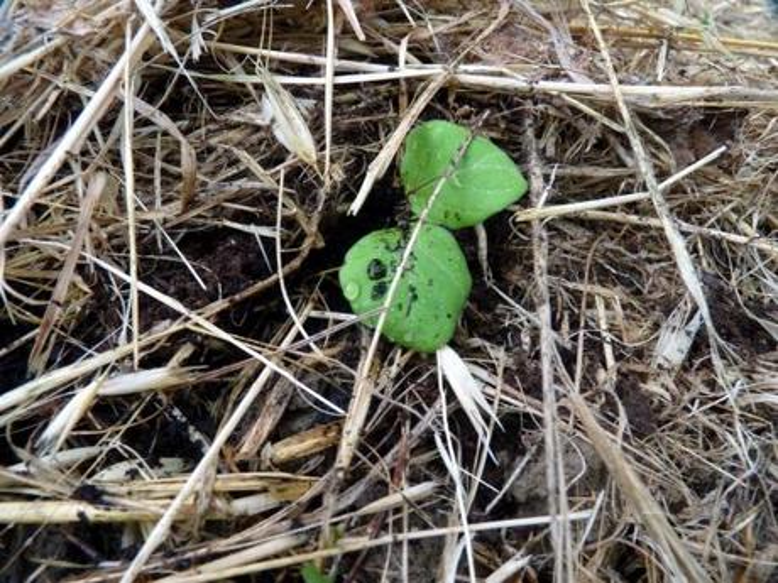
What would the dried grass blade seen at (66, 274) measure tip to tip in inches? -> 1.7 inches
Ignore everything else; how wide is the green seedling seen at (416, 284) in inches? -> 1.1 inches
